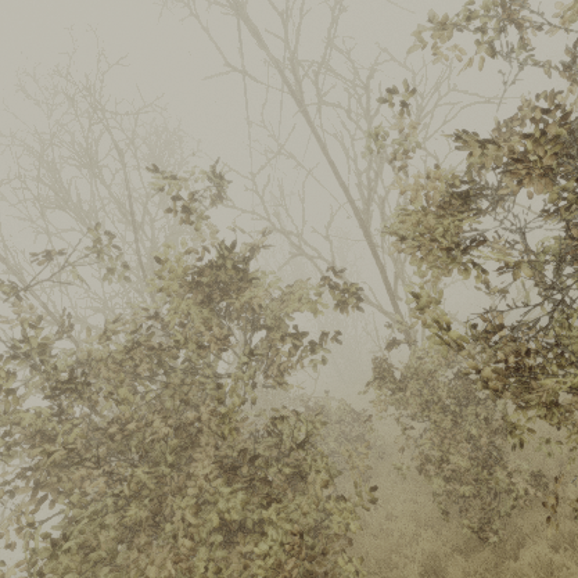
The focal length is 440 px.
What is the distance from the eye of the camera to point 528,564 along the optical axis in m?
5.64

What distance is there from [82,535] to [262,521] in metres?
1.87

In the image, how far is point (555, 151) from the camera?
278 centimetres

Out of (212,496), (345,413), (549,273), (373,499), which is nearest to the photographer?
(212,496)

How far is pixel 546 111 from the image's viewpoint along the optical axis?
2774mm

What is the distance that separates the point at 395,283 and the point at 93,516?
615 cm

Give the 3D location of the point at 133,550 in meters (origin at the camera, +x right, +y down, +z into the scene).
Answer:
(-1.60, 2.69, 4.68)

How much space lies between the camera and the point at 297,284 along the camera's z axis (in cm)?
583

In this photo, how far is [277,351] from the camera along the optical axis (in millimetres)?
5246

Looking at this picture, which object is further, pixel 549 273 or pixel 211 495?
pixel 549 273

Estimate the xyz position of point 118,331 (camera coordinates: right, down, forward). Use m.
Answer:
(-2.01, 0.50, 5.24)

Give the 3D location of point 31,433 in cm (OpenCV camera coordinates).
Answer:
(-291, 162, 507)

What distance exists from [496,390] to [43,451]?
12.8 feet

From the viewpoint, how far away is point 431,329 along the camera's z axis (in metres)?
3.52

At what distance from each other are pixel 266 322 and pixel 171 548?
268 centimetres

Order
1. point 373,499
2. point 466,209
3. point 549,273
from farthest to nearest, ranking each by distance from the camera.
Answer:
point 549,273
point 373,499
point 466,209

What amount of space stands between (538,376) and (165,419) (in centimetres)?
369

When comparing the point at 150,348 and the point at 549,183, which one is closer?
the point at 549,183

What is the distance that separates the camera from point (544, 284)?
3977 millimetres

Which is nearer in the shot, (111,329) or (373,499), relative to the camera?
(111,329)

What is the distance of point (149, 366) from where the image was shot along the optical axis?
4.95m

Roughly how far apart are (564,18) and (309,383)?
25.1 metres

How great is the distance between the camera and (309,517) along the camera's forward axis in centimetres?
469
